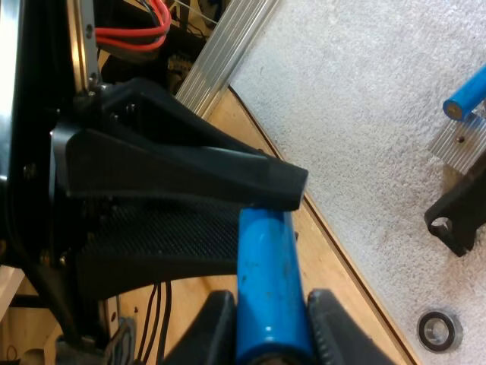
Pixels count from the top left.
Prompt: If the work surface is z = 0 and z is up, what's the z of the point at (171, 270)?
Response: Its height is 25.9 cm.

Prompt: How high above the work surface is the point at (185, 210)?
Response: Its height is 25.1 cm.

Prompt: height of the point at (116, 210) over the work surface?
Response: Its height is 27.1 cm.

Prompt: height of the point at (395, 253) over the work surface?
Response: It's 0.0 cm up.

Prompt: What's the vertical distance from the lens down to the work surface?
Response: It's 35.0 cm up.

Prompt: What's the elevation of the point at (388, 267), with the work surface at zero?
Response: Its height is 0.0 cm.

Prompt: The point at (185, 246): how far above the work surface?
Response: Its height is 25.6 cm.

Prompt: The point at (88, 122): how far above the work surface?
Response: It's 29.8 cm up.

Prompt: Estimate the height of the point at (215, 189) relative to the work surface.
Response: Its height is 26.5 cm.

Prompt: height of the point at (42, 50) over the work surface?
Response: Its height is 31.4 cm.

